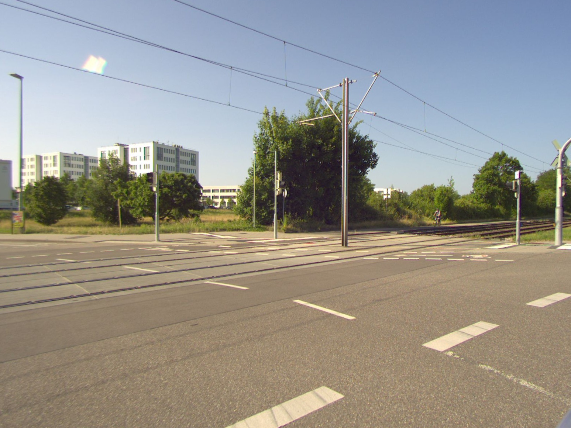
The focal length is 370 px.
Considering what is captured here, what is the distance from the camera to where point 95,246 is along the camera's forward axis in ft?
51.6

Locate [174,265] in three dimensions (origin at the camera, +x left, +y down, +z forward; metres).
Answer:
(3.21, 1.44, 10.76)

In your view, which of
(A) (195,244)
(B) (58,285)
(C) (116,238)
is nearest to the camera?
(B) (58,285)

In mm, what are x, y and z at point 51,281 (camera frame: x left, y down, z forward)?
(5229, 1452, 8445)

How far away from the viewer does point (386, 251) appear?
1414 cm

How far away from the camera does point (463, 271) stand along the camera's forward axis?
890 centimetres

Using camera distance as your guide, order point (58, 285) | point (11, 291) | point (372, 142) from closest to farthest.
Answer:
1. point (11, 291)
2. point (58, 285)
3. point (372, 142)

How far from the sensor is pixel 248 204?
27.5 metres

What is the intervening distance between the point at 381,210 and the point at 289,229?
15045 mm

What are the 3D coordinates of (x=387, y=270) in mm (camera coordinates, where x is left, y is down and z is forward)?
(-2632, 1403, 9317)

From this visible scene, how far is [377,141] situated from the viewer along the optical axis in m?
30.9

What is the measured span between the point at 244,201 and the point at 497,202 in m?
48.9

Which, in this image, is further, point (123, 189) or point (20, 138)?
point (123, 189)

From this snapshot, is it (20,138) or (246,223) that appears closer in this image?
(20,138)

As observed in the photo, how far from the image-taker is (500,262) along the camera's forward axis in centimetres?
1031

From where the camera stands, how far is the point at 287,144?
28207 mm

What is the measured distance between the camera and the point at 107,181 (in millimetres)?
68862

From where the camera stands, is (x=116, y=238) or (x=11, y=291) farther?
(x=116, y=238)

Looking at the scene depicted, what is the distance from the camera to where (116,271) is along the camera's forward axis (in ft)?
32.3

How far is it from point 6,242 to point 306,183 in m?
18.7

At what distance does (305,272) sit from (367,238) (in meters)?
11.3

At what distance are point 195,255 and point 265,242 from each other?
494 centimetres

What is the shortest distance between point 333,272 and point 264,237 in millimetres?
11010
